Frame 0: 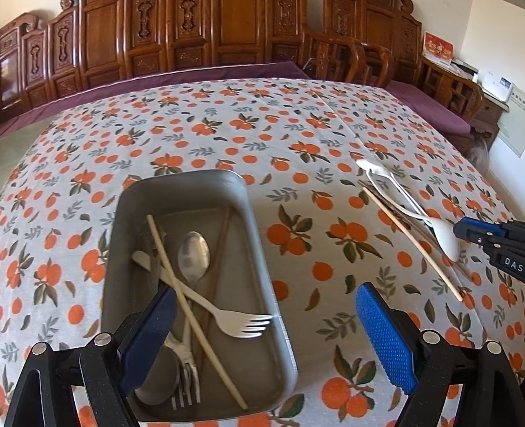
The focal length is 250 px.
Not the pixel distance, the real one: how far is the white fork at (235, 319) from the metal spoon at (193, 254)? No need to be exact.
7 centimeters
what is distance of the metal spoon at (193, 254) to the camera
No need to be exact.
22 centimeters
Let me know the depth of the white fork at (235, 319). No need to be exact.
19 centimeters
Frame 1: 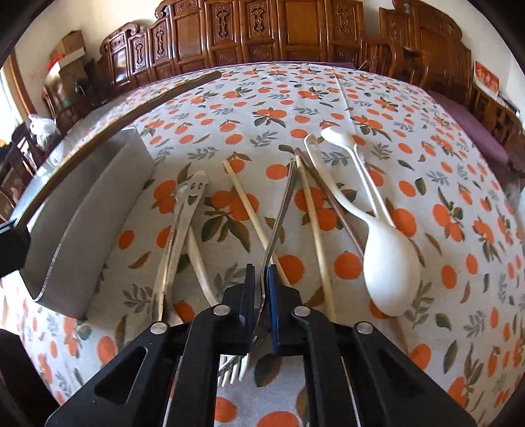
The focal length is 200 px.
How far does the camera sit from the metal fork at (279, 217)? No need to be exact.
15 centimeters
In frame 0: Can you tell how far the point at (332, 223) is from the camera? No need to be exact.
28 centimeters
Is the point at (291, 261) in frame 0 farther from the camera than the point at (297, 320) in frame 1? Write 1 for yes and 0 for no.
1
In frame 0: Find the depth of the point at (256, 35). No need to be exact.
103 centimeters
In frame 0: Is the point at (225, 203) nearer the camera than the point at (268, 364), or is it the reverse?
the point at (268, 364)
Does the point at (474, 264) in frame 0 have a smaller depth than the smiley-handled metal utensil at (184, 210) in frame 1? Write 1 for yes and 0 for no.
0
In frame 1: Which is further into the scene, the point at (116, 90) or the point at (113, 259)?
the point at (116, 90)
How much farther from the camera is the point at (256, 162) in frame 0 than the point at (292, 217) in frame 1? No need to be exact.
19 centimeters
